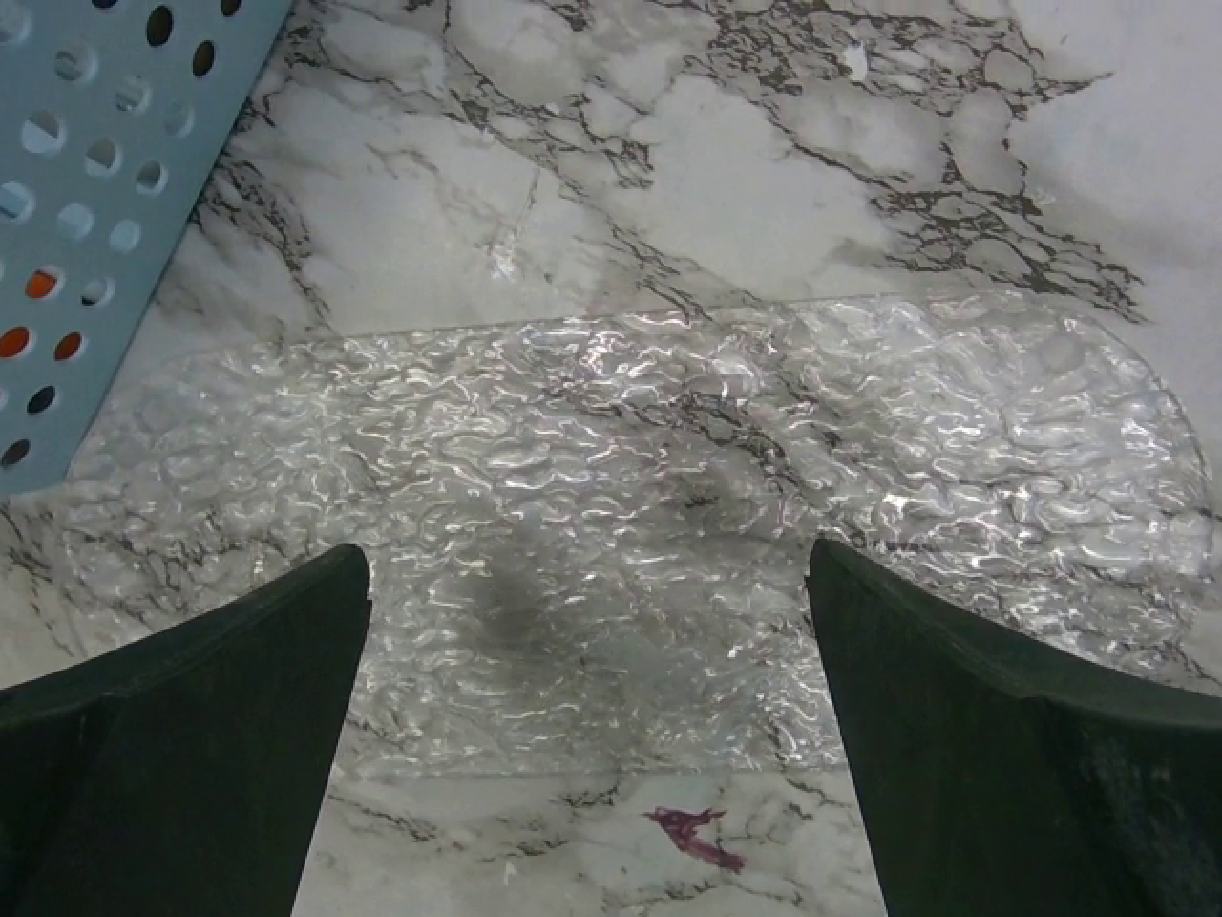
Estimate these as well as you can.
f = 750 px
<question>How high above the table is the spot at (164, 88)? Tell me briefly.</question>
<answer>Relative to the table, the height of the spot at (164, 88) is 33 millimeters.</answer>
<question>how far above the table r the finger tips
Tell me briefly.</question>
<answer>The fingertips are 43 millimeters off the table.</answer>
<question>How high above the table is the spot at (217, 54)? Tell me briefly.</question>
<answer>The spot at (217, 54) is 21 millimeters above the table.</answer>
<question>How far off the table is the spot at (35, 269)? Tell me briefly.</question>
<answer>Relative to the table, the height of the spot at (35, 269) is 43 millimeters.</answer>
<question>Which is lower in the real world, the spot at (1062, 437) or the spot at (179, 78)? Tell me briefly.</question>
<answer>The one that's lower is the spot at (1062, 437).</answer>
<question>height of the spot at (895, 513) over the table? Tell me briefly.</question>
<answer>The spot at (895, 513) is 0 millimeters above the table.</answer>
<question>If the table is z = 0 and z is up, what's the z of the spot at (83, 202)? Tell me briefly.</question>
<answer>Relative to the table, the height of the spot at (83, 202) is 39 millimeters.</answer>
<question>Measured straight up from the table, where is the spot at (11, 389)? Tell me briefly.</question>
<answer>The spot at (11, 389) is 34 millimeters above the table.</answer>
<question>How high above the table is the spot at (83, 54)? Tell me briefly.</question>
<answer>Relative to the table, the height of the spot at (83, 54) is 56 millimeters.</answer>
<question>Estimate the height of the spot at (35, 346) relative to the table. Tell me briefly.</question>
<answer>The spot at (35, 346) is 33 millimeters above the table.</answer>
